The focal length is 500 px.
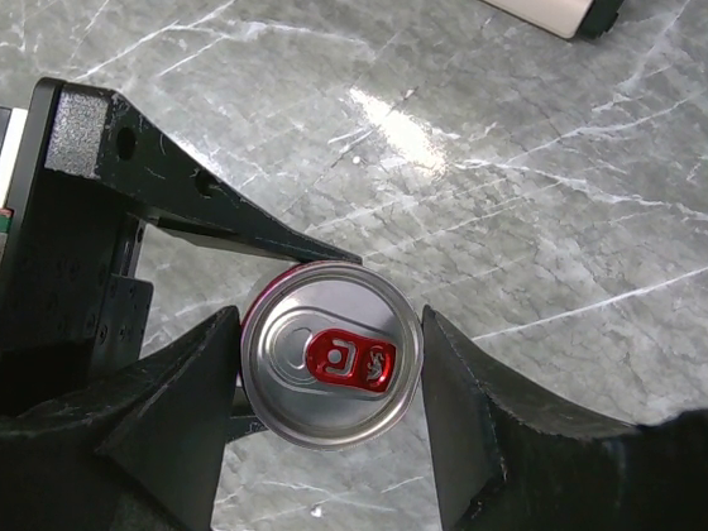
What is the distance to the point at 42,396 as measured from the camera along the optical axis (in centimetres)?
13.0

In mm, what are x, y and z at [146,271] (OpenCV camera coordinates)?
(-155, 4, 367)

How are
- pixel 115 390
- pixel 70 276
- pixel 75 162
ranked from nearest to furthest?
1. pixel 115 390
2. pixel 75 162
3. pixel 70 276

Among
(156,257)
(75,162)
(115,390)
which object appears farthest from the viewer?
(156,257)

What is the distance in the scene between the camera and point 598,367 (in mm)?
312

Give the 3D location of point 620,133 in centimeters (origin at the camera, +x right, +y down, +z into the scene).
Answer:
(16.5, -8.2, 30.7)

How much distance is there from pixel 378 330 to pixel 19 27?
42.0 cm

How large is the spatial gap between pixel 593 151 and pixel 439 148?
0.313 ft

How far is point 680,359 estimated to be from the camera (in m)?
0.303

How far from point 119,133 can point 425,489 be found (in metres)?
0.302

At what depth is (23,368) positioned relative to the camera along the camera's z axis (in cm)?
12.1

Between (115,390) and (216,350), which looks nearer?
(115,390)

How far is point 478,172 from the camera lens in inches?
12.72

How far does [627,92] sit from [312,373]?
0.282m

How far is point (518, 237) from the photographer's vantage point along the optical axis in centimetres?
31.9

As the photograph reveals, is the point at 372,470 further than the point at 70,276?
Yes

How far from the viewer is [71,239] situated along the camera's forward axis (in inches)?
4.88

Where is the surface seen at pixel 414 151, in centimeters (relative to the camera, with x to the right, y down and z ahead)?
(4.0, -7.6, 33.0)

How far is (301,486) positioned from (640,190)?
0.296 m

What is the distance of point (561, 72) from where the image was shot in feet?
1.026

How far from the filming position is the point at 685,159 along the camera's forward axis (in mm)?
301

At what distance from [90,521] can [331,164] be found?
294 mm

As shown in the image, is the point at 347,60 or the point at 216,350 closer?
the point at 216,350
